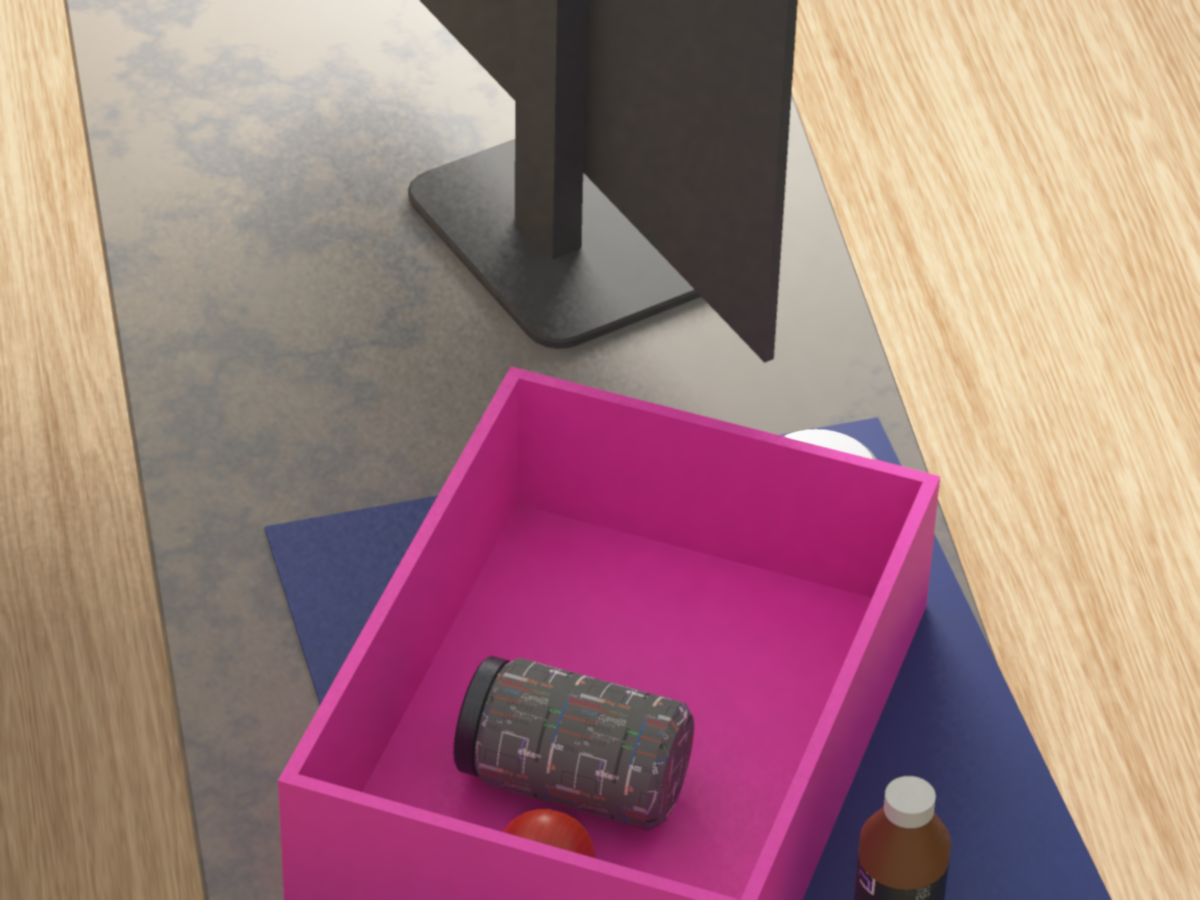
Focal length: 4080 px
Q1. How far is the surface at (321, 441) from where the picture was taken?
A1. 9 feet

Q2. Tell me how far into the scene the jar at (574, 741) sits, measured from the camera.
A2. 8 feet

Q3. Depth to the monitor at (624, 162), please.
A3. 9 feet

